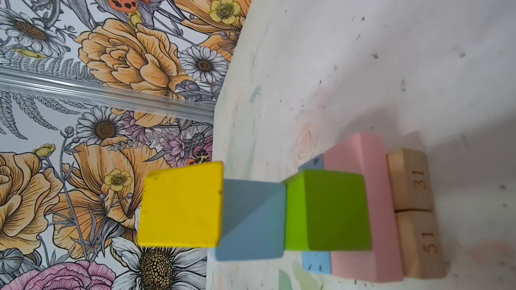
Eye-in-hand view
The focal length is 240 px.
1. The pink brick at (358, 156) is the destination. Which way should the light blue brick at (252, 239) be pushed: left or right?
right
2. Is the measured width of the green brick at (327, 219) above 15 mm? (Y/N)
Y.
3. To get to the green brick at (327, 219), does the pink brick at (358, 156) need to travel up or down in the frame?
down
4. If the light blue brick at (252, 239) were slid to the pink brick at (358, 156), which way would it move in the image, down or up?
up
